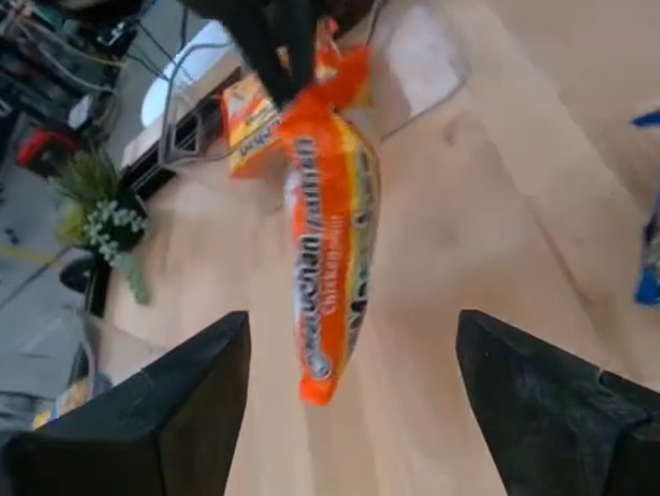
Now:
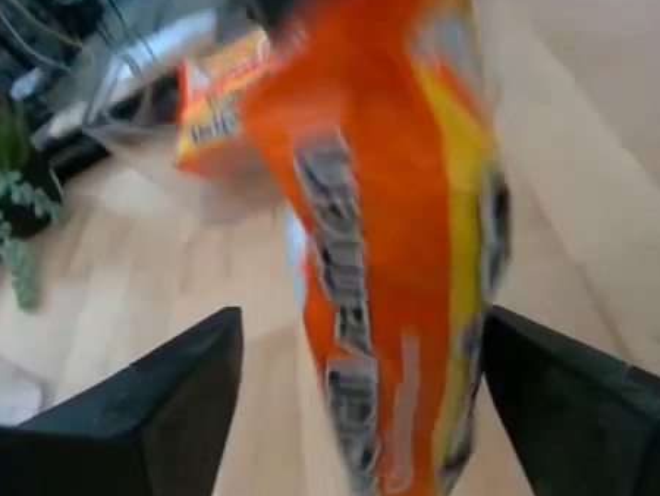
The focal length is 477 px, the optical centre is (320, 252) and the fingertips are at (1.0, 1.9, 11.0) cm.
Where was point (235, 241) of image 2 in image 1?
[283, 224]
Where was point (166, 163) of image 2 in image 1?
[222, 173]
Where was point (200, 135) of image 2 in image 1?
[244, 150]
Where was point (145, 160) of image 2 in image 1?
[205, 174]
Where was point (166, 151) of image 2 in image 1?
[220, 164]
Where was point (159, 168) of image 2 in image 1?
[217, 178]
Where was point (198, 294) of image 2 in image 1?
[265, 270]
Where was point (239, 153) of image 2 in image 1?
[276, 155]
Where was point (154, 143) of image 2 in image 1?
[210, 160]
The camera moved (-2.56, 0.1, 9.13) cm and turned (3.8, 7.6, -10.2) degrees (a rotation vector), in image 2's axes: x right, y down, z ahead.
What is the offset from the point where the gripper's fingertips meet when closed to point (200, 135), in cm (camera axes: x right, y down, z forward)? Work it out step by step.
Same point in image 1: (244, 150)
Lens distortion: small
Without the rotation = (244, 150) rotated by (-3.8, -7.6, 10.2) degrees = (196, 163)
Disparity in y = 163 − 135 = 28 px
Pixels from centre = 163 − 252 = -89 px
Depth = (focal length × move down − pixels from centre × move ahead) ÷ disparity = (477 × 0.1 − (-89) × 9.13) ÷ 28 = (47.7 − (-812.57)) ÷ 28 = 860.27 ÷ 28 = 30.7 cm
Right of the camera = (x − centre x) × depth ÷ focal length = (200 − 320) × 30.7 ÷ 477 = -7.7 cm
Down from the camera = (y − centre y) × depth ÷ focal length = (135 − 252) × 30.7 ÷ 477 = -7.5 cm
From the fingertips = (right, down, depth) − fingertips = (-7.7, -7.5, 30.7) − (1.0, 1.9, 11.0) = (-8.7, -9.4, 19.7) cm
Would closing now pinch that exact spot? no
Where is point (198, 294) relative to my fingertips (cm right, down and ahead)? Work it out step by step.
Same point in image 1: (265, 270)
Lens distortion: small
Without the rotation = (265, 270) rotated by (-3.8, -7.6, 10.2) degrees = (194, 286)
Disparity in y = 286 − 294 = -8 px, too small to triangulate
Depth ≈ 31.1 cm
Right of the camera = (x − centre x) × depth ÷ focal length = (198 − 320) × 31.1 ÷ 477 = -8.0 cm
Down from the camera = (y − centre y) × depth ÷ focal length = (294 − 252) × 31.1 ÷ 477 = 2.7 cm
From the fingertips = (right, down, depth) − fingertips = (-8.0, 2.7, 31.1) − (1.0, 1.9, 11.0) = (-9.0, 0.8, 20.1) cm
Would closing now pinch that exact spot? no
